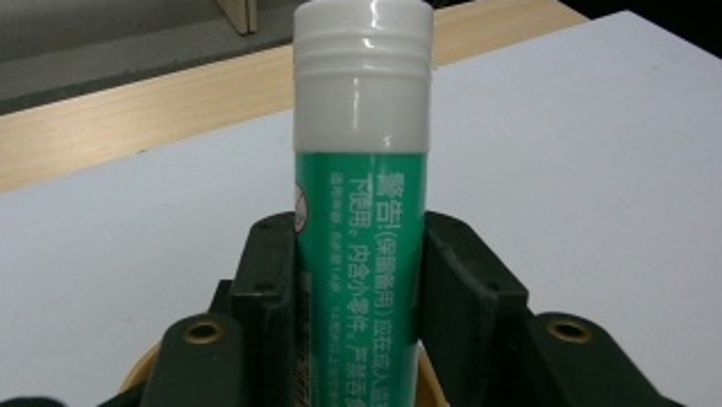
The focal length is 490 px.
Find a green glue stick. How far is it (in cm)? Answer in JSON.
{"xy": [364, 32], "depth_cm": 8.1}
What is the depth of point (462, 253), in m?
0.081
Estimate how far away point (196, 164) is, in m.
0.270
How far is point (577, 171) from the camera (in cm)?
27.8
